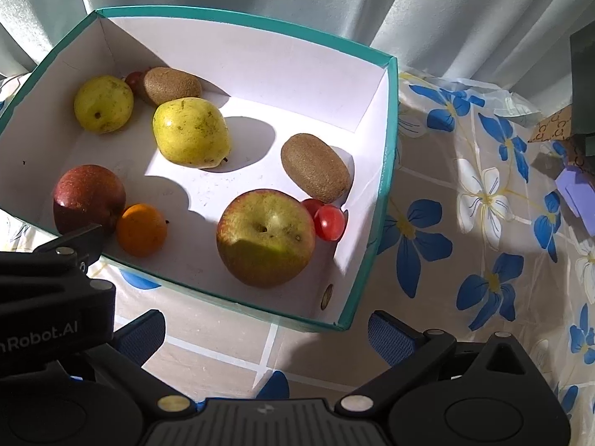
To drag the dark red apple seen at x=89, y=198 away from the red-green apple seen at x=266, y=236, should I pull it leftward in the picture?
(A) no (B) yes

B

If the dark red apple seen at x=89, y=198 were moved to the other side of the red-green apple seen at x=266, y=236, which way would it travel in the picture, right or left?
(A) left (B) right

B

